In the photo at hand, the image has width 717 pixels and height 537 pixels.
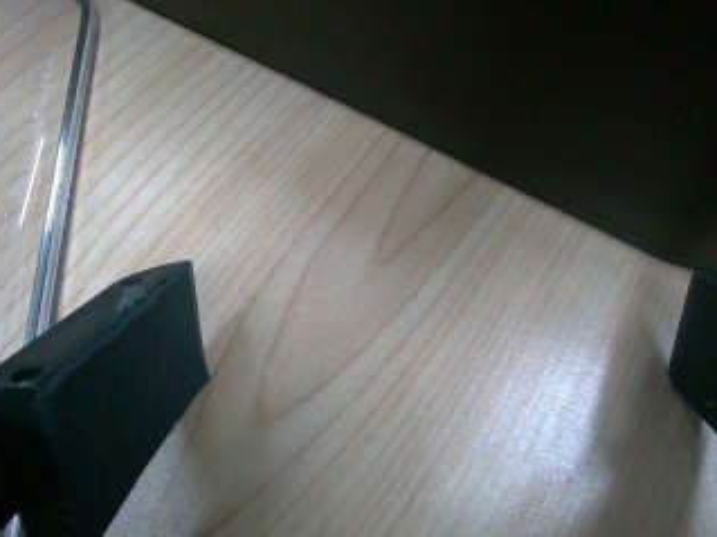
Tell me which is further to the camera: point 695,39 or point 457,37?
point 457,37

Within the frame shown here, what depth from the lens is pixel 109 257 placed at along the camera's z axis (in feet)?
0.357

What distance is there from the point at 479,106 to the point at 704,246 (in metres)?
0.052

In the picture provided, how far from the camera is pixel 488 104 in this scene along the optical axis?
94mm

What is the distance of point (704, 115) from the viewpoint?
6.9 cm

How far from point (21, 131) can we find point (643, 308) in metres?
0.150

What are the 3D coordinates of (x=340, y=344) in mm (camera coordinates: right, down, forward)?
(-3, 15, 98)

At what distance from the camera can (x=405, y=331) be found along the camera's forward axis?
98mm

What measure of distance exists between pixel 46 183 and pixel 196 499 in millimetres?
81

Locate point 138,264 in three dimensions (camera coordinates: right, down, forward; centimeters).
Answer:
(-4.7, -0.1, 10.8)

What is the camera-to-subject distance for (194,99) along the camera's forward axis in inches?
4.99

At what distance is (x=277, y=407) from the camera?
9.3 cm

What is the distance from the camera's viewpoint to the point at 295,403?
0.093 meters

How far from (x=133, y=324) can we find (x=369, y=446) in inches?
1.81

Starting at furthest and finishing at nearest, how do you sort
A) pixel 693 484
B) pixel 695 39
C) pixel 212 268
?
pixel 212 268 > pixel 693 484 > pixel 695 39

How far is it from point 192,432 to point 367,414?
0.033m

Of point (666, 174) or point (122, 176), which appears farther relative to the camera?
point (122, 176)

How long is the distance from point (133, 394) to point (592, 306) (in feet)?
0.278

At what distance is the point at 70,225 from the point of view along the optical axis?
113 mm

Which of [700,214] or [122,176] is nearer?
[700,214]

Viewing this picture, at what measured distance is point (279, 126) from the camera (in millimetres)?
122

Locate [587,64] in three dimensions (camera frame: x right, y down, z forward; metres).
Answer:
(0.036, -0.032, 0.074)

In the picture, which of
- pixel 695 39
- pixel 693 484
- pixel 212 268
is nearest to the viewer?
pixel 695 39
